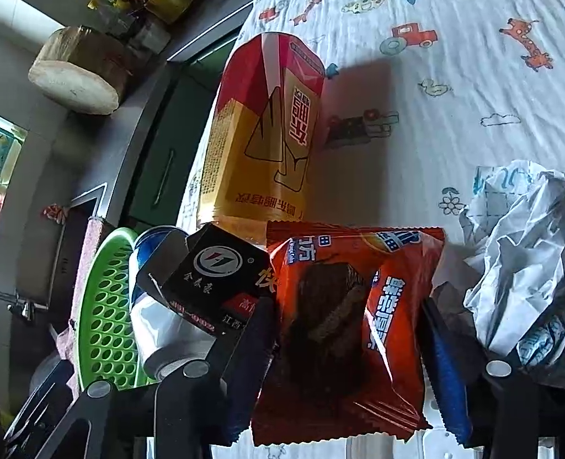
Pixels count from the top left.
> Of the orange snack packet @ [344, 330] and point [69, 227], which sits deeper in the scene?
point [69, 227]
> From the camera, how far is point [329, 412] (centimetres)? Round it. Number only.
9
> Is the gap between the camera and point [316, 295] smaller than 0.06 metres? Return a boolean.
False
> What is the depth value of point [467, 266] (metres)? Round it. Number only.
0.14
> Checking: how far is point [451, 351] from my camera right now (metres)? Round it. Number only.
0.08
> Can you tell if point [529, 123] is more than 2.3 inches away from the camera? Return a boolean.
True
